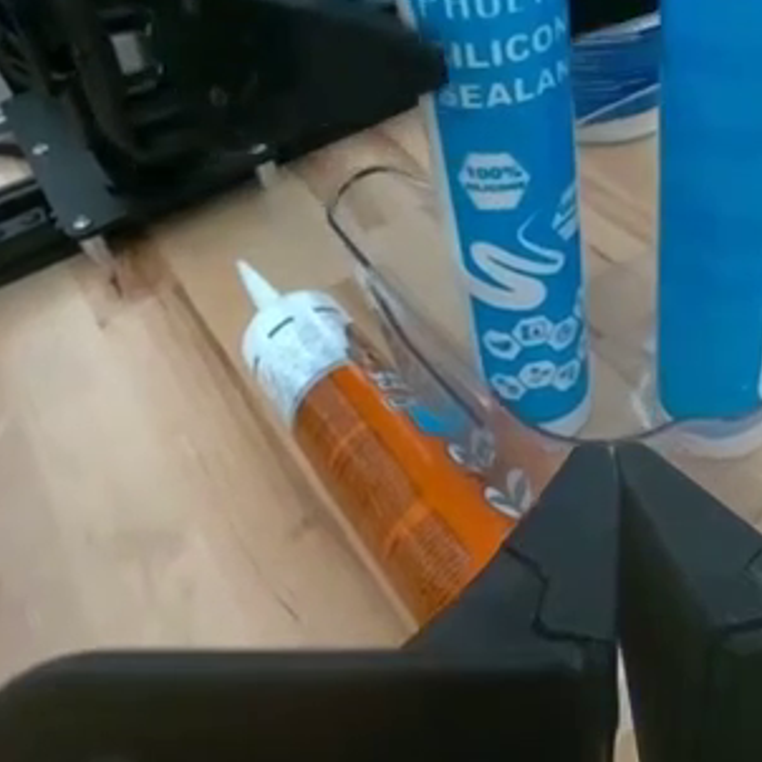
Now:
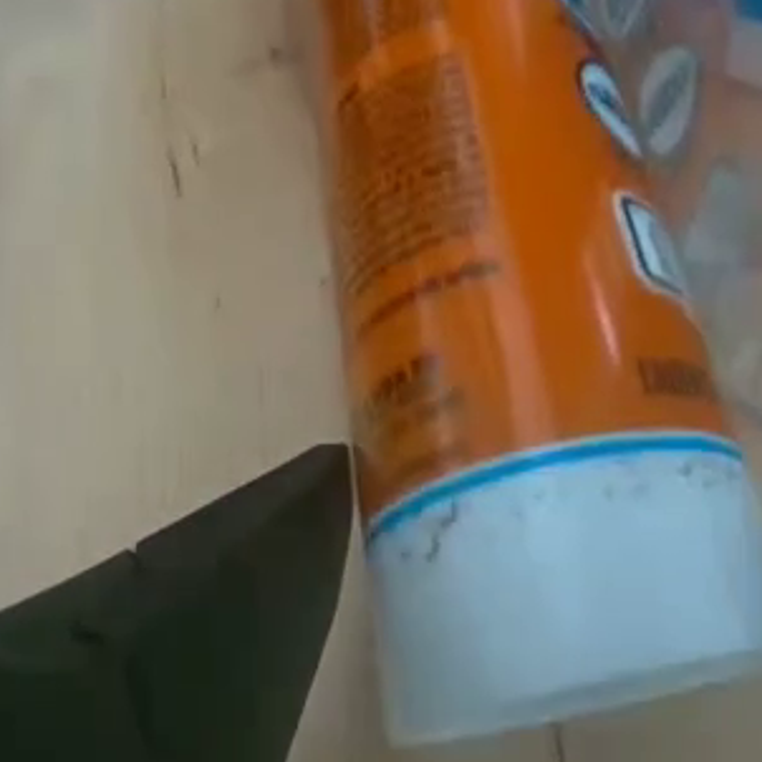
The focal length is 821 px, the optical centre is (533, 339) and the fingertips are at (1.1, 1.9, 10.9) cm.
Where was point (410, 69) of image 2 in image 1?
[420, 523]
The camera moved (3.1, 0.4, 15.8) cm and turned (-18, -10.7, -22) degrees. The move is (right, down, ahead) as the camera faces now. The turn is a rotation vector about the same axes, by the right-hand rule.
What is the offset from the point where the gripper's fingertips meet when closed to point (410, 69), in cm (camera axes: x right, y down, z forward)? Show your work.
Match in image 1: (420, 523)
Lens distortion: small
With the camera's turn undone = (420, 523) rotated by (18, 10.7, 22) degrees = (562, 242)
Shift in y = 242 − 69 = 173 px
Pixels from centre = 242 − 339 = -97 px
Depth = (focal length × move down − pixels from centre × move ahead) / shift = (821 × 0.4 − (-97) × 15.8) / 173 = (328.4 − (-1532.6)) / 173 = 1861 / 173 = 10.8 cm
Right of the camera = (x − centre x) × depth / focal length = (410 − 533) × 10.8 / 821 = -1.6 cm
Down from the camera = (y − centre y) × depth / focal length = (69 − 339) × 10.8 / 821 = -3.6 cm
From the fingertips = (right, down, depth) − fingertips = (-1.6, -3.6, 10.8) − (1.1, 1.9, 10.9) = (-2.7, -5.5, -0.1) cm
Between the fingers? no
